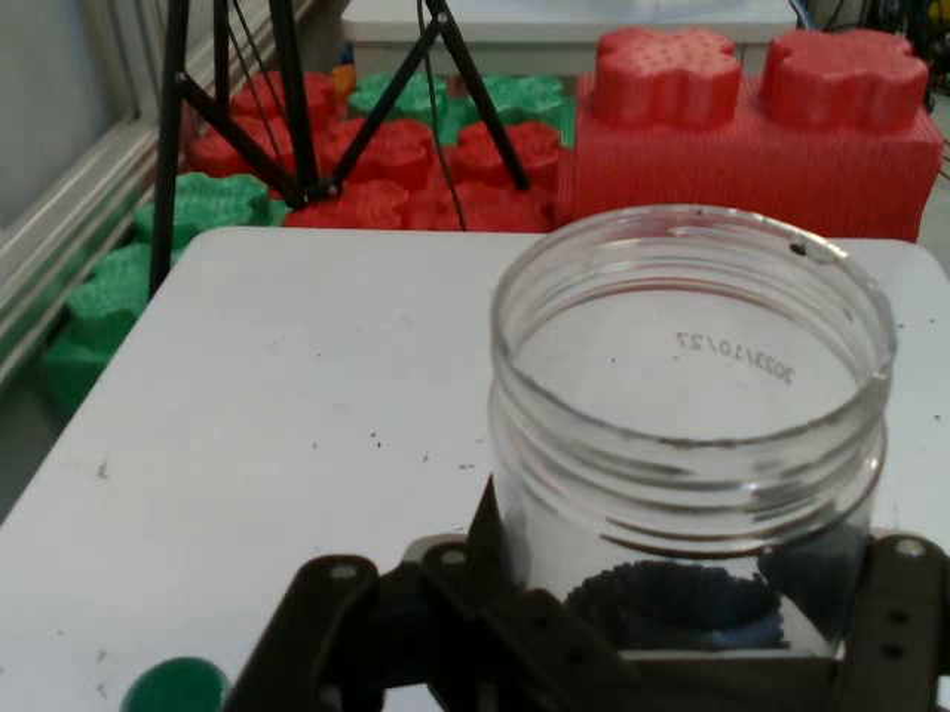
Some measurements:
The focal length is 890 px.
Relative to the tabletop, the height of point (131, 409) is 0.0 centimeters.
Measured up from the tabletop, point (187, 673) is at 10.0 centimeters.
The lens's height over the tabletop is 36.8 centimeters.
